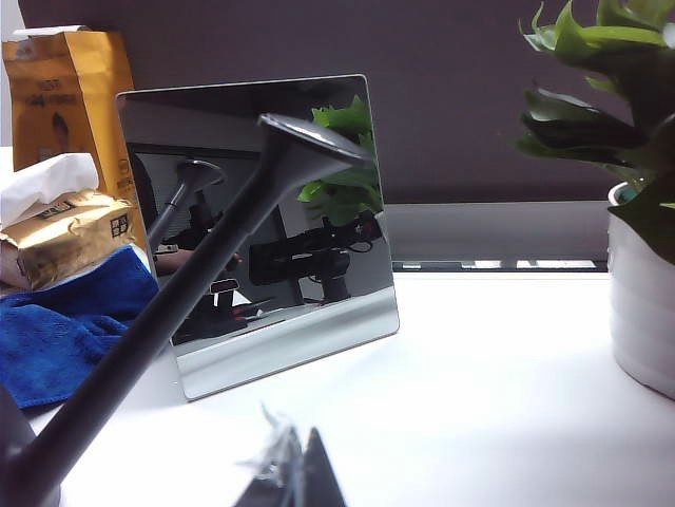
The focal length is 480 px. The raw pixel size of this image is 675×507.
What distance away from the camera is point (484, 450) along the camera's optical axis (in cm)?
32.8

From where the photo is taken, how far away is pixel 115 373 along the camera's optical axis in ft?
0.799

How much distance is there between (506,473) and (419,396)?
89 mm

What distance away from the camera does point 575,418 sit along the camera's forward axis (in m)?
0.348

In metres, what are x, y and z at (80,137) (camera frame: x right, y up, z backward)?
(-0.341, 0.150, -0.617)

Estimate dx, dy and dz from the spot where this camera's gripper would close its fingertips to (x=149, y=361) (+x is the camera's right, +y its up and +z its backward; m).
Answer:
(-0.093, -0.017, -0.154)

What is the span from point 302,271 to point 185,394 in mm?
138

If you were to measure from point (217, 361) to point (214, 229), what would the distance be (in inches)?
7.75

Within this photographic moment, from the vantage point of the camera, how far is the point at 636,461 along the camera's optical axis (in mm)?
310

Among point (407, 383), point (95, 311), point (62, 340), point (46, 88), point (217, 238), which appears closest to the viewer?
point (217, 238)

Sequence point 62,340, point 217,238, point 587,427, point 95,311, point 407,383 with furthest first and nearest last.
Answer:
1. point 95,311
2. point 62,340
3. point 407,383
4. point 587,427
5. point 217,238

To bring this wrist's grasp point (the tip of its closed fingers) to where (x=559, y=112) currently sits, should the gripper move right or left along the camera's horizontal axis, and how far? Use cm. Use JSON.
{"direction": "right", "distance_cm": 14.0}

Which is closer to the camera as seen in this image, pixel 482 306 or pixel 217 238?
pixel 217 238

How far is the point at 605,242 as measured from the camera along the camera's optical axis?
0.630m

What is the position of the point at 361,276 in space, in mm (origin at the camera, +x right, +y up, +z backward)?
(13, -20, -436)

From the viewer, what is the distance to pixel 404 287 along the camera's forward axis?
1.812 ft

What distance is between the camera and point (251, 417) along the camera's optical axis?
1.221ft

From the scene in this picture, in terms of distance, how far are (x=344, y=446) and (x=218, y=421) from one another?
10.2 centimetres

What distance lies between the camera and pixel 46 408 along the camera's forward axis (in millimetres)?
396

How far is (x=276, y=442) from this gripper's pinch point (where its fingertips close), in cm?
27.3

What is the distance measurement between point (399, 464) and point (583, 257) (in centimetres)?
44.5

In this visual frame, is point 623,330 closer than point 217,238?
No

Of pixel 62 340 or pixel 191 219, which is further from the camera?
pixel 62 340

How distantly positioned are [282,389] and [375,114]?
0.380 metres

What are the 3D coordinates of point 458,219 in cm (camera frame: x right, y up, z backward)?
(15.0, 4.8, -64.5)

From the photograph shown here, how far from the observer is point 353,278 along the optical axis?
17.07 inches

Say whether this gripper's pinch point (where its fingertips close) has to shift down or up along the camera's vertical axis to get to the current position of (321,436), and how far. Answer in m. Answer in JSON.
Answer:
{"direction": "down", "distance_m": 0.094}
